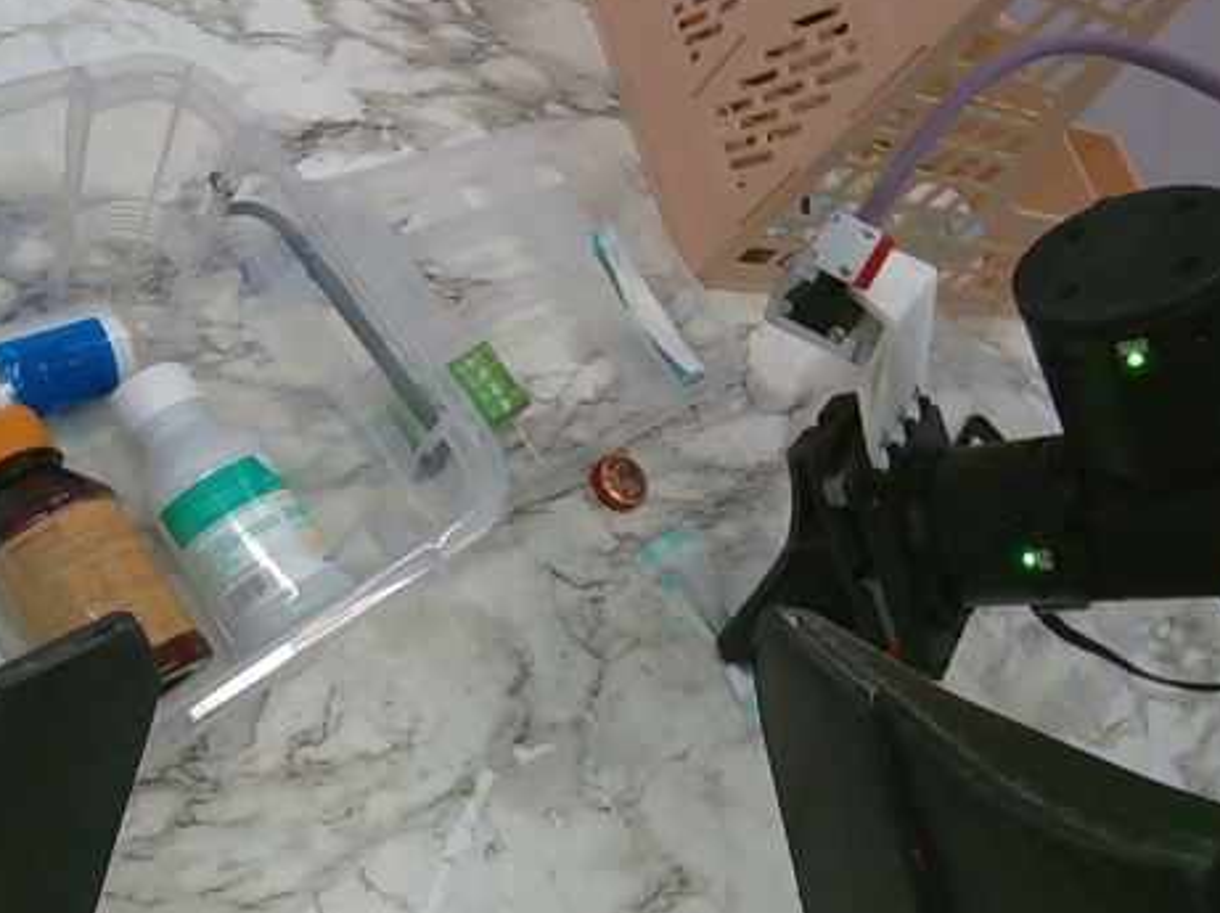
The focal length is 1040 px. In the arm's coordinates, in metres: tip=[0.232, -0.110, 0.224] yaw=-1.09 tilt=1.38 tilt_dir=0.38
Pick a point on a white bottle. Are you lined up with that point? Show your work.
White bottle: pixel (255, 557)
Going straight down, the gripper lands at: (165, 853)
Offset right in the image ≈ 0.008 m
Offset up in the image ≈ 0.083 m
Image right, in the arm's axes = (cos(yaw), sin(yaw)) = (cos(-1.09), sin(-1.09)) = (0.462, -0.887)
Image up, in the arm's axes = (-sin(yaw), cos(yaw)) = (0.887, 0.462)
Move = offset right * image right + offset up * image up = 0.008 * (0.462, -0.887) + 0.083 * (0.887, 0.462) = (0.077, 0.031) m
New position = tip + move = (0.232, -0.110) + (0.077, 0.031) = (0.309, -0.079) m
Length of the move = sqrt(0.077^2 + 0.031^2) = 0.083 m
Lined up (within 0.02 m)? 0.083 >= 0.02, so no
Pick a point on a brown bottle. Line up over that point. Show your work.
Brown bottle: pixel (64, 557)
Going straight down, the gripper lands at: (165, 853)
Offset right in the image ≈ -0.047 m
Offset up in the image ≈ 0.072 m
Image right, in the arm's axes = (cos(yaw), sin(yaw)) = (cos(-1.09), sin(-1.09)) = (0.462, -0.887)
Image up, in the arm's axes = (-sin(yaw), cos(yaw)) = (0.887, 0.462)
Move = offset right * image right + offset up * image up = -0.047 * (0.462, -0.887) + 0.072 * (0.887, 0.462) = (0.042, 0.075) m
New position = tip + move = (0.232, -0.110) + (0.042, 0.075) = (0.274, -0.035) m
Length of the move = sqrt(0.042^2 + 0.075^2) = 0.086 m
Already lined up (within 0.02 m)? 0.086 >= 0.02, so no
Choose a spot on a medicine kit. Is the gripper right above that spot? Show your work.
Medicine kit: pixel (300, 382)
Going straight down, the gripper lands at: (165, 853)
Offset right in the image ≈ 0.027 m
Offset up in the image ≈ 0.180 m
Image right, in the arm's axes = (cos(yaw), sin(yaw)) = (cos(-1.09), sin(-1.09)) = (0.462, -0.887)
Image up, in the arm's axes = (-sin(yaw), cos(yaw)) = (0.887, 0.462)
Move = offset right * image right + offset up * image up = 0.027 * (0.462, -0.887) + 0.180 * (0.887, 0.462) = (0.172, 0.059) m
New position = tip + move = (0.232, -0.110) + (0.172, 0.059) = (0.404, -0.051) m
Length of the move = sqrt(0.172^2 + 0.059^2) = 0.182 m
Lined up (within 0.02 m)? 0.182 >= 0.02, so no
